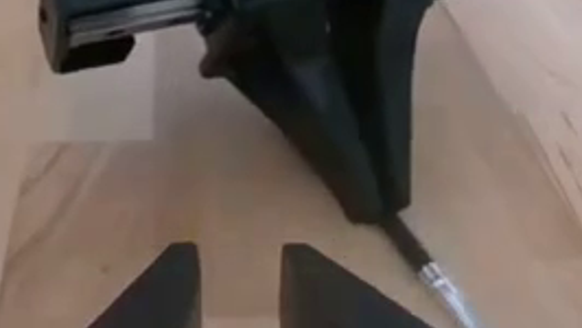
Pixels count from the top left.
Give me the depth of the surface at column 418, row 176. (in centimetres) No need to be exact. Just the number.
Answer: 26
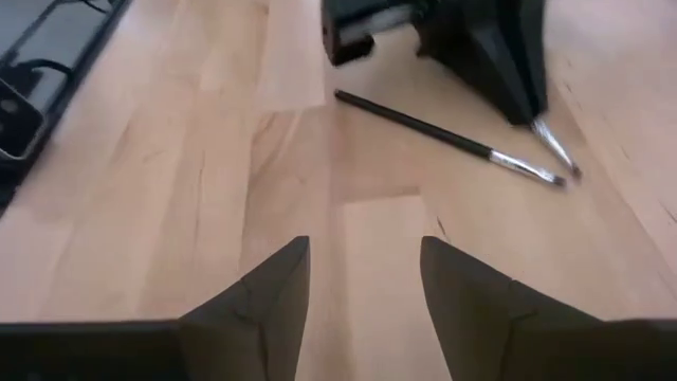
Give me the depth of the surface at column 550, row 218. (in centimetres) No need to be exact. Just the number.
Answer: 16
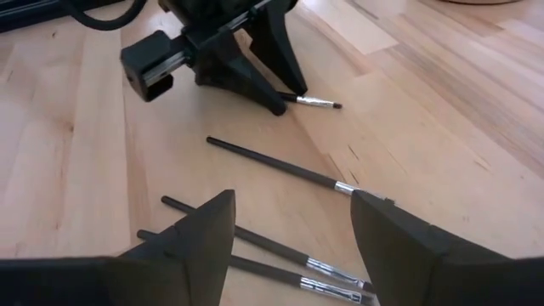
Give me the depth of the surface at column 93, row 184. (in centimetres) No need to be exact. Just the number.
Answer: 20
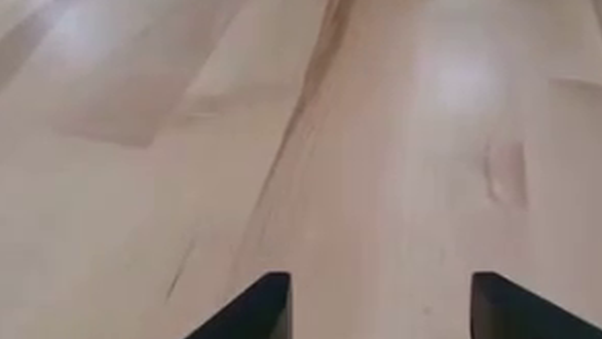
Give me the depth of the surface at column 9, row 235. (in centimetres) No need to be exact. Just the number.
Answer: 21
